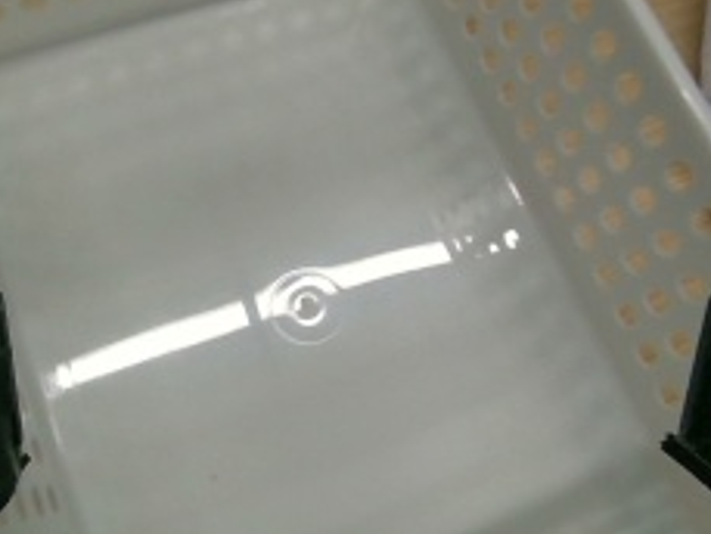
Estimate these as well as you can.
Looking through the camera, the glossy basket floor at pixel (305, 398) is about 22.8 centimetres away.
The distance from the glossy basket floor at pixel (305, 398) to pixel (411, 414) is 3.7 centimetres.
Pixel (265, 197) sits 24.8 centimetres from the camera.
